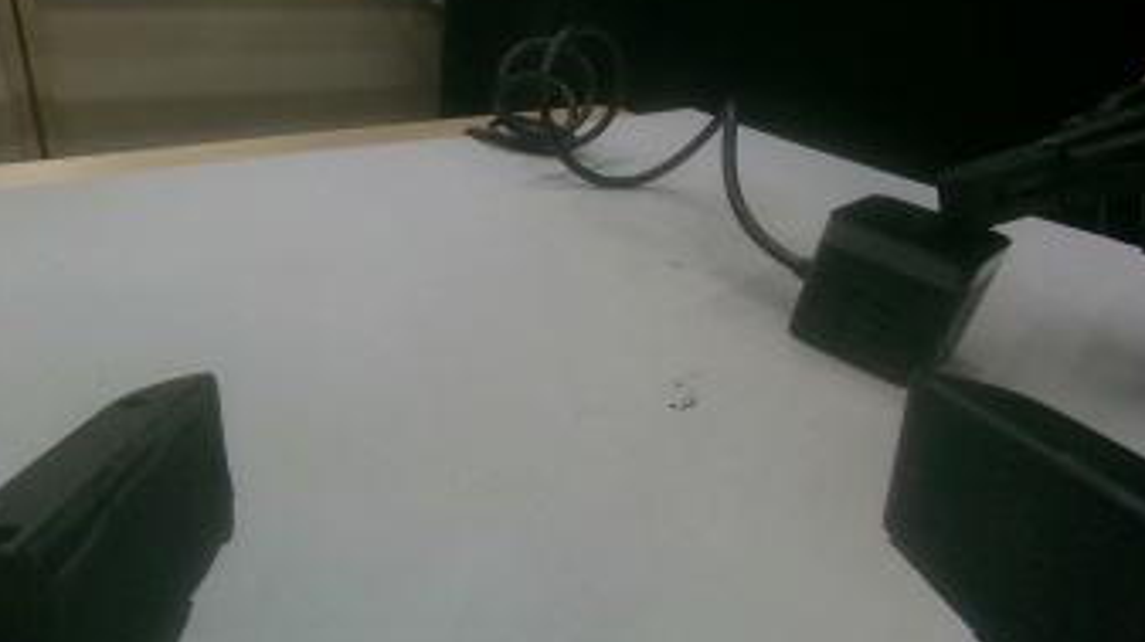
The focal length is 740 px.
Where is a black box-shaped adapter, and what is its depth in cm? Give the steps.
Location: (902, 270)
Opposite edges: (863, 370), (926, 212)
Span in pixels = √((926 - 863)² + (370 - 212)²) = 170 px
Actual span ≈ 7.0 cm
Depth = focal length · actual span / span in pixels = 740 · 7.0 / 170 = 30.5 cm
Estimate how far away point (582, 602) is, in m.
0.190
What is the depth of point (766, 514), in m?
0.228
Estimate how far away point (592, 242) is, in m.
0.395
